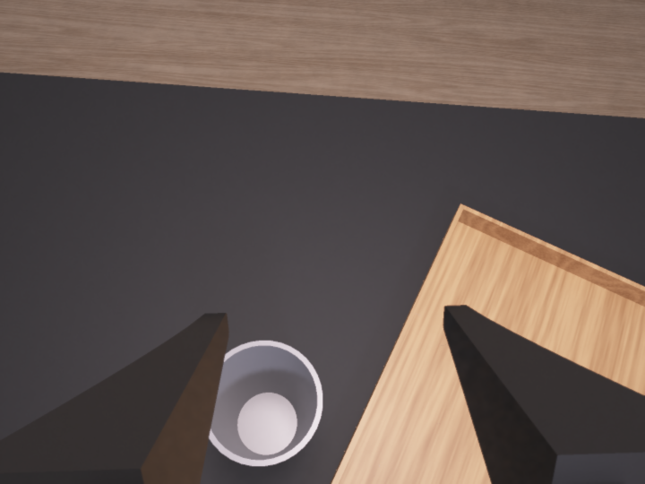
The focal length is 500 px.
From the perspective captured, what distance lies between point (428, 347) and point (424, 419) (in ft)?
0.184

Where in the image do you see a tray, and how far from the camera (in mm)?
(517,298), 427 mm

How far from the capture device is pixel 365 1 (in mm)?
1991

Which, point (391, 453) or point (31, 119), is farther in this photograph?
point (31, 119)

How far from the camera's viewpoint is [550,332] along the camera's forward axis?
16.30 inches

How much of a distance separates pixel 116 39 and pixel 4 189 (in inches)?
62.40

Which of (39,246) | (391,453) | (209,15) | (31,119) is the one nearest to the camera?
(391,453)

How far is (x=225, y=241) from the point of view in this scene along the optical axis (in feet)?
1.439

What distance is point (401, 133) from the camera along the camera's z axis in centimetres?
50.9

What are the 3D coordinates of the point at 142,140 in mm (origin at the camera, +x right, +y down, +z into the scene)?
(-173, -98, 485)

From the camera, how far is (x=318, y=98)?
52.4 cm

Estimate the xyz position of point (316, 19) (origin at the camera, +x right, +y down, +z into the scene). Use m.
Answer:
(-0.022, -0.851, 1.924)

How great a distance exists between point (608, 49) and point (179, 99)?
1.994 meters

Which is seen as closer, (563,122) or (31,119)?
(31,119)

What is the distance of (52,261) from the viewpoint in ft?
1.379

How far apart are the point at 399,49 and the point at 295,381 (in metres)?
1.764

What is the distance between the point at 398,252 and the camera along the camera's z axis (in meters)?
0.444

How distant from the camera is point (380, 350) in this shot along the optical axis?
1.318ft

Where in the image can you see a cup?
[265, 403]
